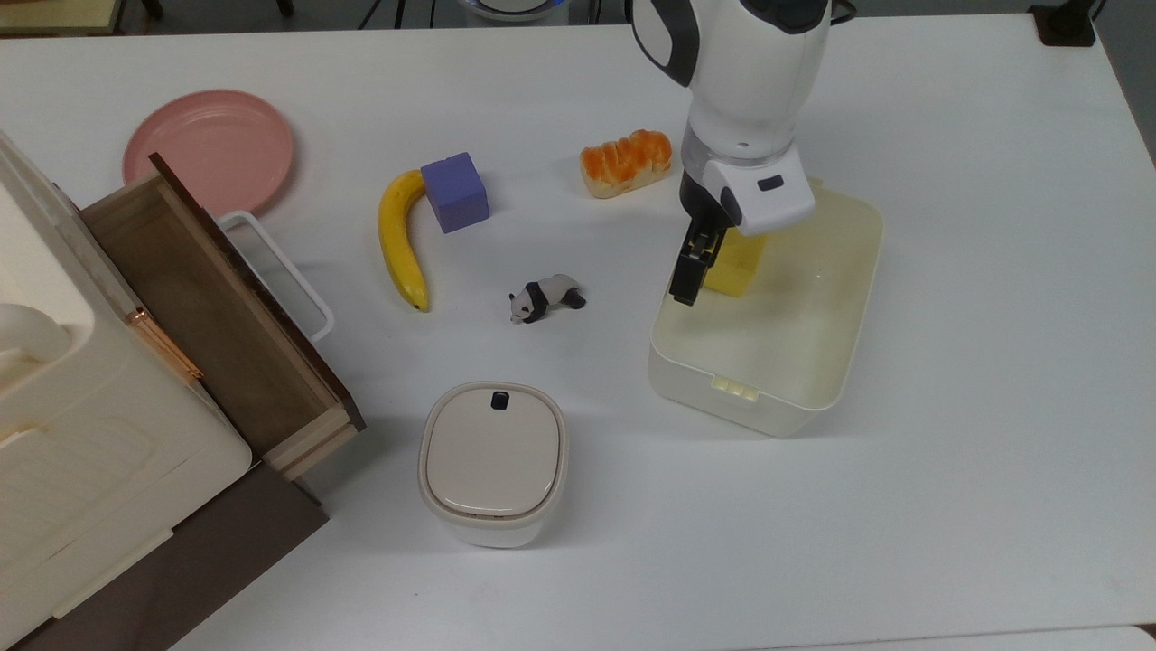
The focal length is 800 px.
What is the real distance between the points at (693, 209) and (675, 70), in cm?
13.8
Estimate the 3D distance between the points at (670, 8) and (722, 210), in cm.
18.2
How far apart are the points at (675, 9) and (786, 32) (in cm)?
9.7
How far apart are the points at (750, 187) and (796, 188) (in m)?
0.04
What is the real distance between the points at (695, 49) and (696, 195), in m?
0.14
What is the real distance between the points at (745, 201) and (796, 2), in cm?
15.5
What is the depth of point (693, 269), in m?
0.74
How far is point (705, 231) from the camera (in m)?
0.74
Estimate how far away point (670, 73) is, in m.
0.64
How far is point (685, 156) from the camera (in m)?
0.68
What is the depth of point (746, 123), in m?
0.61
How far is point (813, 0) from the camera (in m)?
0.55
